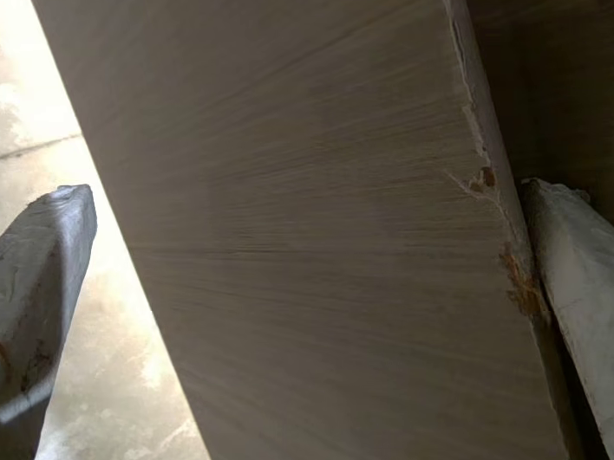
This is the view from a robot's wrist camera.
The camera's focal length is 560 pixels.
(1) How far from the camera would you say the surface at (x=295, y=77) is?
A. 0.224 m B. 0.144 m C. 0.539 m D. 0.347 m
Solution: B
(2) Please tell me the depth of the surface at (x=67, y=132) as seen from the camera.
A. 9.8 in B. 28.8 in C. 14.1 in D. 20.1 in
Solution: D
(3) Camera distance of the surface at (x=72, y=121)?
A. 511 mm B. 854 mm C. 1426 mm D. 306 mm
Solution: A
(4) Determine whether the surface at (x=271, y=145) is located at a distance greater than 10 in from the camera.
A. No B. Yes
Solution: A
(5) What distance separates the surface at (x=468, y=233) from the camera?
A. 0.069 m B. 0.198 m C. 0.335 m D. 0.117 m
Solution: D
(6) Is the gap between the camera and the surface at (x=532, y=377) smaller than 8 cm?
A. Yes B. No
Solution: B
